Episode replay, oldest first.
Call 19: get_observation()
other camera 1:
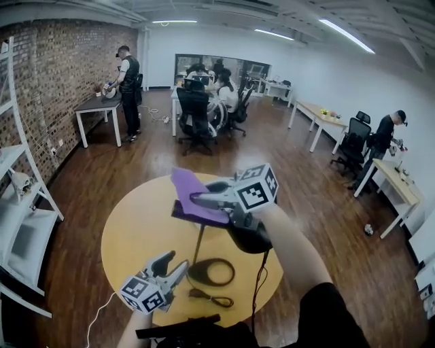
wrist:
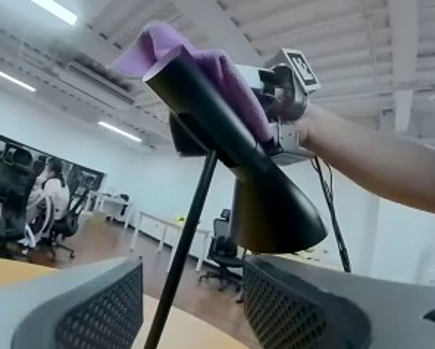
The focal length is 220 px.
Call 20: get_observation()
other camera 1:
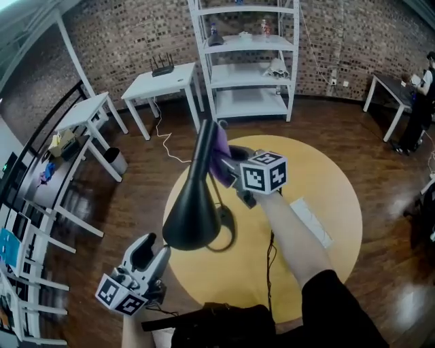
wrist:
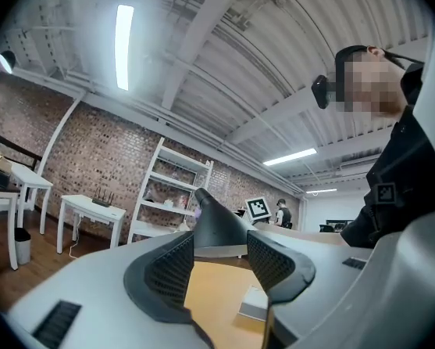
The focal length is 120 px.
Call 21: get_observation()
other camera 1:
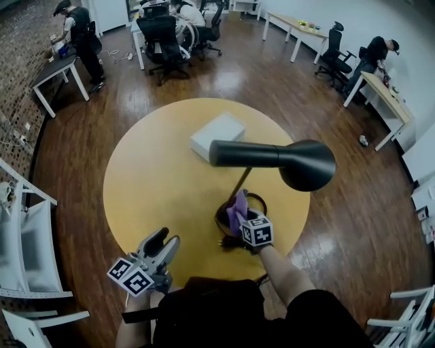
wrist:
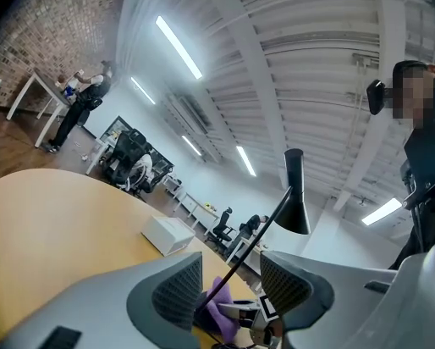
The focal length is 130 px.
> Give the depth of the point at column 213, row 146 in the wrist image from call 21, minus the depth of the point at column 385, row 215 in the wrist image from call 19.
2.36 metres
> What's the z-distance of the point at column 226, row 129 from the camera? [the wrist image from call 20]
2.66 metres
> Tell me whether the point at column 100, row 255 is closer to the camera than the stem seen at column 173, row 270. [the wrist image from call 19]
no
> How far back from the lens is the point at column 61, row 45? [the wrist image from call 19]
2.57 metres
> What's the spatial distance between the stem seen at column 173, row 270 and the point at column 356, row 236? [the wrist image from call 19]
3.41 metres
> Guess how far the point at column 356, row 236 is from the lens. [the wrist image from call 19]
2.86 metres
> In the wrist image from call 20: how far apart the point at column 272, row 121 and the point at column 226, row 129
1.18 metres
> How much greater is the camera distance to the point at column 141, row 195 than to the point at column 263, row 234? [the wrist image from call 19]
4.73 metres
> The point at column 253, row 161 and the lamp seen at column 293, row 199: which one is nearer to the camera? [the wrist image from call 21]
the lamp seen at column 293, row 199
